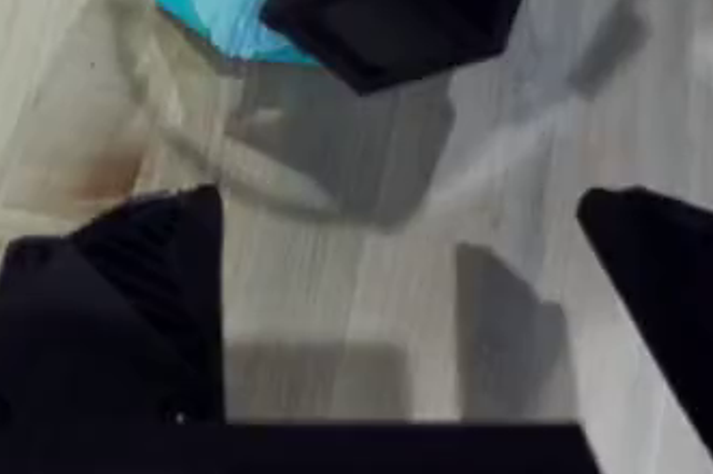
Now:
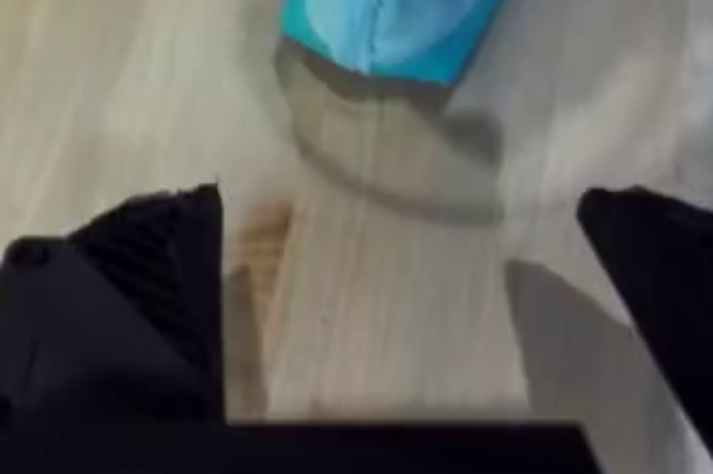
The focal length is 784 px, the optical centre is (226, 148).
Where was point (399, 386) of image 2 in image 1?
[236, 349]
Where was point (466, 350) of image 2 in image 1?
[304, 313]
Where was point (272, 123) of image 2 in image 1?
[122, 75]
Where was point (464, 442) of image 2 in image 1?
on the gripper
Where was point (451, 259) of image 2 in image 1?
[295, 223]
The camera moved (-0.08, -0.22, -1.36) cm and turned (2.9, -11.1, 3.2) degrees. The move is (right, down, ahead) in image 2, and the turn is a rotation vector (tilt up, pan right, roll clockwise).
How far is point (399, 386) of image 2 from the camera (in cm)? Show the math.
In image 1: (236, 349)
Lens distortion: small
Without the rotation = (236, 349) rotated by (-2.9, 11.1, -3.2) degrees = (404, 392)
Parallax in y = 392 − 386 = 6 px, too small to triangulate
Depth by eye ≈ 29.0 cm
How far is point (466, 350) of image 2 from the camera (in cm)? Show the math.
In image 1: (304, 313)
Lens distortion: small
Without the rotation = (304, 313) rotated by (-2.9, 11.1, -3.2) degrees = (475, 353)
Parallax in x = 475 − 466 = 9 px, too small to triangulate
Depth by eye ≈ 29.1 cm
